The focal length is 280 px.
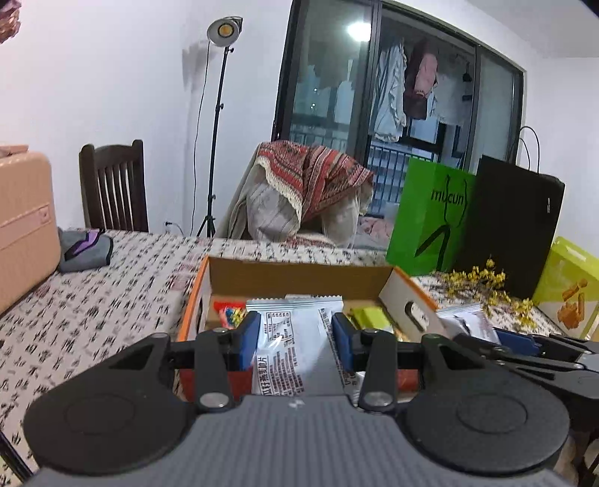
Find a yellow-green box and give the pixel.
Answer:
[569,289]

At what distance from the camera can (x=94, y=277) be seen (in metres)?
0.426

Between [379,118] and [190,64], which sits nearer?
[190,64]

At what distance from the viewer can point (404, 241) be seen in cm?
63.4

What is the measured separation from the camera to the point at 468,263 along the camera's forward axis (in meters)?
0.623

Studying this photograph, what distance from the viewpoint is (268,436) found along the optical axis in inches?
1.87

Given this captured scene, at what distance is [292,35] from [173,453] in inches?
86.55

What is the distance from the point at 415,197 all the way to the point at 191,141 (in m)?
1.502

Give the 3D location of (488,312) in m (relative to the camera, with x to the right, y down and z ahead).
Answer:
(0.407, 0.135, 0.483)

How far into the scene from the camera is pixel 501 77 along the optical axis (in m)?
1.798

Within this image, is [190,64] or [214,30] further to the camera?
[190,64]

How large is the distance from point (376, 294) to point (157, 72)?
4.428 feet

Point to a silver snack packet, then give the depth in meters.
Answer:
(296,337), 0.137 meters

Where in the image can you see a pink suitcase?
[23, 225]

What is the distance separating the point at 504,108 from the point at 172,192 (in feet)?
9.922

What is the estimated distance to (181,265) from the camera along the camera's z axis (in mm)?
532

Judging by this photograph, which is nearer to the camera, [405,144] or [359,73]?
[359,73]

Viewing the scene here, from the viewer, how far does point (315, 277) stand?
466mm

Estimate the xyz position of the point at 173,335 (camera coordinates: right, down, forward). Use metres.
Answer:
(-0.168, 0.116, 0.341)

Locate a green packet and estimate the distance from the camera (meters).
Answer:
[371,317], 0.404 meters

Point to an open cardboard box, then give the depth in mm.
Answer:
(300, 277), 462 mm

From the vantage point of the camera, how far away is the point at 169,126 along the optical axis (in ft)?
4.461
